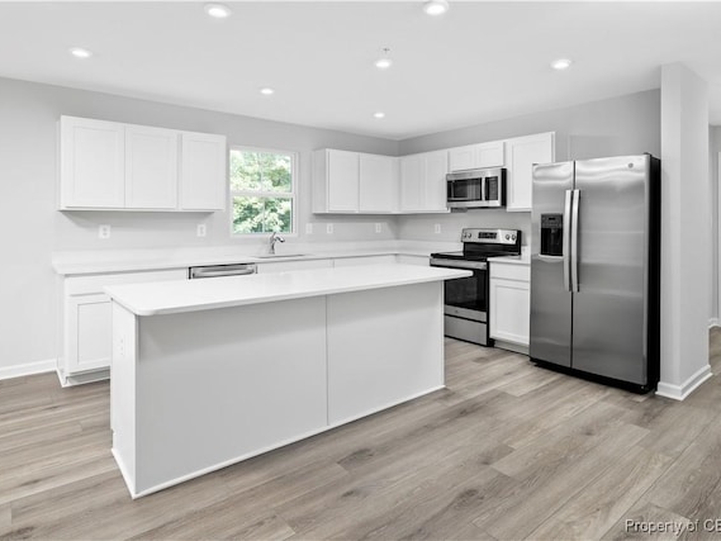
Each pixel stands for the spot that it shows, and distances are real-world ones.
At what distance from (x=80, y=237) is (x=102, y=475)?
242 cm

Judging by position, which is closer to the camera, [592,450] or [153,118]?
[592,450]

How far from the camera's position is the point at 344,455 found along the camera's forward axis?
8.13 feet

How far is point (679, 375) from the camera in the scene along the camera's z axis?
334 cm

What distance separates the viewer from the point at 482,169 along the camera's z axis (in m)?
4.91

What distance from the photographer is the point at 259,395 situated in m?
2.45

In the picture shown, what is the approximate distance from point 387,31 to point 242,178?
2.66 m

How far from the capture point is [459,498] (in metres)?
2.10

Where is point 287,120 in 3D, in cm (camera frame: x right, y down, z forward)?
(-82, -166, 514)

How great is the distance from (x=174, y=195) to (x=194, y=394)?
8.16 ft

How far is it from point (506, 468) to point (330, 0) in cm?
257

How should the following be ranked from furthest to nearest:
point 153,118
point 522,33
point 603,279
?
point 153,118
point 603,279
point 522,33

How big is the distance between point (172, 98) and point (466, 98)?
105 inches

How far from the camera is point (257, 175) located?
5102 millimetres

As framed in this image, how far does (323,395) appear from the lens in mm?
2732

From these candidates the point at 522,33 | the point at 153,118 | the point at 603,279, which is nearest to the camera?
the point at 522,33

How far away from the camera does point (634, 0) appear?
2.43 m

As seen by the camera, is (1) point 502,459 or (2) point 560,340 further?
(2) point 560,340

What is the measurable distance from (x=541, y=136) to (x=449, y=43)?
6.15 feet

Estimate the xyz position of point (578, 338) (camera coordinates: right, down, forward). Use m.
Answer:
(1.73, 0.54, 3.70)

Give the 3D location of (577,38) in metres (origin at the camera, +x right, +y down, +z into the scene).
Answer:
(1.35, -1.45, 2.91)

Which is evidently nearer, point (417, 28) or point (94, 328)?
point (417, 28)

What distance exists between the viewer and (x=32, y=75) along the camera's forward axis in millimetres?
3563
